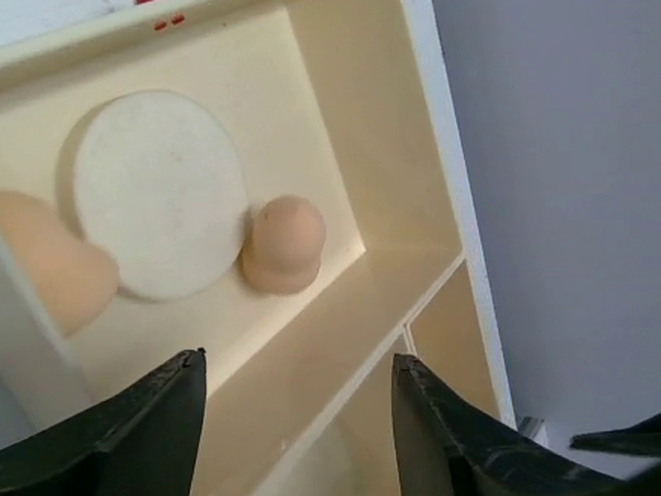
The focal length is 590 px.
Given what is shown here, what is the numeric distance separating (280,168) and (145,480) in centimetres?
24.1

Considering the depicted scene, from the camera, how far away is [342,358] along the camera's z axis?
0.906 ft

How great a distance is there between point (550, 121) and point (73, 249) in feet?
1.359

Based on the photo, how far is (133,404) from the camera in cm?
10.3

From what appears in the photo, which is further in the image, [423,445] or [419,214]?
[419,214]

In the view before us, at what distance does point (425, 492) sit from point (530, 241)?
0.492 m

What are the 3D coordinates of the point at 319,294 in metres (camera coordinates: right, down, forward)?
(-0.006, 0.028, 0.344)

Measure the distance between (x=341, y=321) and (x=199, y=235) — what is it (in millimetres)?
89

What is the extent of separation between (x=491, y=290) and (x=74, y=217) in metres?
0.462

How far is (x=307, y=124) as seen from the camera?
13.42 inches

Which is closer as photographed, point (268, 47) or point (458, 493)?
point (458, 493)

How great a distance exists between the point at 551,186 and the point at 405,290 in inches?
10.39

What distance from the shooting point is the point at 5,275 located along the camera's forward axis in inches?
6.05

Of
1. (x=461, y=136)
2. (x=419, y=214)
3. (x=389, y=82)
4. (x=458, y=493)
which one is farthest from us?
(x=461, y=136)

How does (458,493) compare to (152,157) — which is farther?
(152,157)

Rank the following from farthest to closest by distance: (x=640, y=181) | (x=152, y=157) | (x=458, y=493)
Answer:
(x=640, y=181) → (x=152, y=157) → (x=458, y=493)

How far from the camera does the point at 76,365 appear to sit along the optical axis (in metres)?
0.165

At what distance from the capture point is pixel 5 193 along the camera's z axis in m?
0.194

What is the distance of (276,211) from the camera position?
27.6cm

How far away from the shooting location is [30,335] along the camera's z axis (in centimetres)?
16.7

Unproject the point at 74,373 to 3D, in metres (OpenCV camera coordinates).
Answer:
(-0.073, 0.036, 0.165)

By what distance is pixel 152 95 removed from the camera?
24.9 centimetres

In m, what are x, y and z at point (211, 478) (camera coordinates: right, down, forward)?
(-0.047, 0.092, 0.228)
